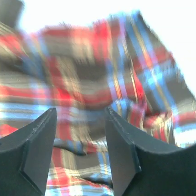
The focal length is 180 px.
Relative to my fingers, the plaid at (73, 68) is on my left.
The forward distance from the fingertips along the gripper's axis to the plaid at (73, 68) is 10 centimeters.
